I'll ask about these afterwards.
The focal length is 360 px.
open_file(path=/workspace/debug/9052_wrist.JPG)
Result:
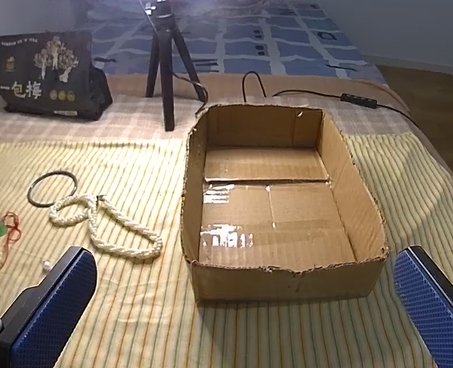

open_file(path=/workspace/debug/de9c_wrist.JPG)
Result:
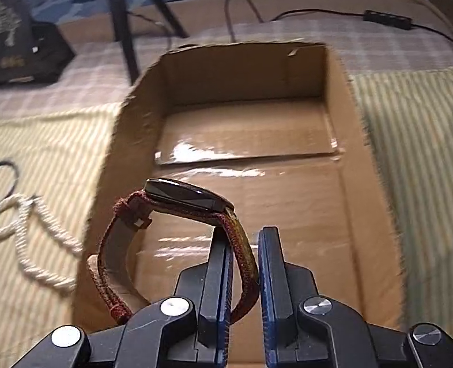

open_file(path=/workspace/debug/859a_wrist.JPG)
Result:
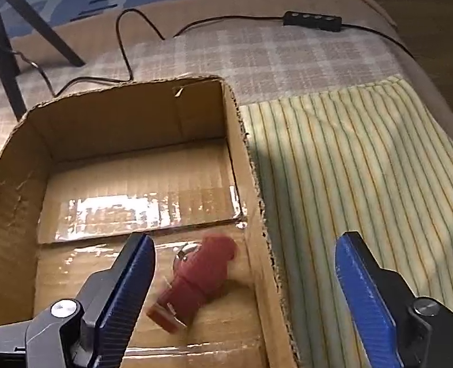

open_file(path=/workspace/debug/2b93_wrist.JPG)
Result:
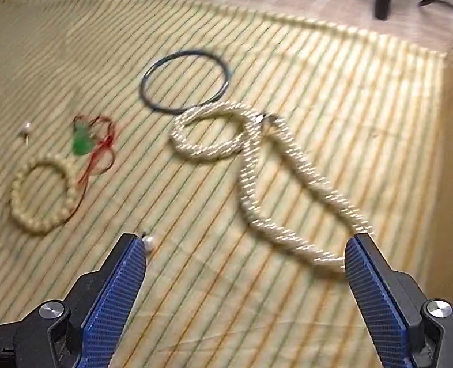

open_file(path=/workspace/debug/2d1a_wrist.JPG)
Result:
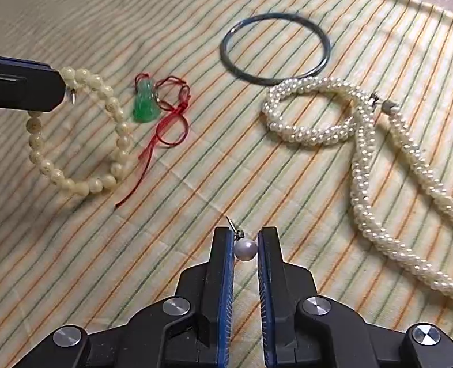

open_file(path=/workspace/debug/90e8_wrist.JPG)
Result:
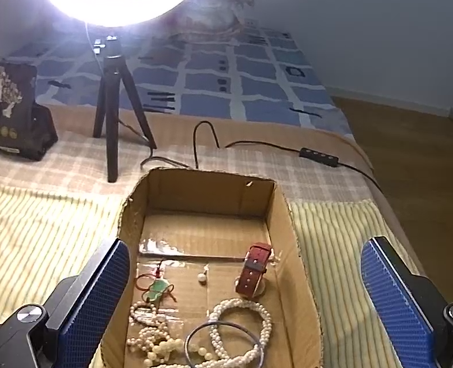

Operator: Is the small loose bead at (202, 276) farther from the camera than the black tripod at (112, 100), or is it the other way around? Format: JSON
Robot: {"value": "black tripod"}
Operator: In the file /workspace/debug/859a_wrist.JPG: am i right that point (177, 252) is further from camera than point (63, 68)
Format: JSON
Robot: {"value": false}
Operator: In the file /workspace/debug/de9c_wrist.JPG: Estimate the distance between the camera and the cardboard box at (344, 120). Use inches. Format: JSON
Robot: {"value_in": 10.3}
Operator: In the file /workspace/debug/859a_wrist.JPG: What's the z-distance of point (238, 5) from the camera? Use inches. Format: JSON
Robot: {"value_in": 16.5}
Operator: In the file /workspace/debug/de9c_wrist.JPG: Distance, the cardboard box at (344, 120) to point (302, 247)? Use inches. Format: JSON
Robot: {"value_in": 4.1}
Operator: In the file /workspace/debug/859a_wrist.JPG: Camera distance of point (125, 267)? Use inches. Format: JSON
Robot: {"value_in": 3.9}
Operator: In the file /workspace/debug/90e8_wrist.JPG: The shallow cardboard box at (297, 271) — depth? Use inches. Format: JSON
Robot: {"value_in": 13.4}
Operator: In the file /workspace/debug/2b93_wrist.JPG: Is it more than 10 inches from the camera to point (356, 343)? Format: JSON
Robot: {"value": false}
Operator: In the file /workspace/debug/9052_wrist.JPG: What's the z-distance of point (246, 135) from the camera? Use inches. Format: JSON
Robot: {"value_in": 18.9}
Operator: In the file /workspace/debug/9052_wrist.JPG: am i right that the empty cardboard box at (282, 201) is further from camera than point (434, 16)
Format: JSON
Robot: {"value": false}
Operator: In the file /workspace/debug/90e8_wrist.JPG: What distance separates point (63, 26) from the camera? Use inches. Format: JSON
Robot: {"value_in": 43.1}
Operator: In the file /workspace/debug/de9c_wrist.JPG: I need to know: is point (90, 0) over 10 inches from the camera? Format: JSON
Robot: {"value": true}
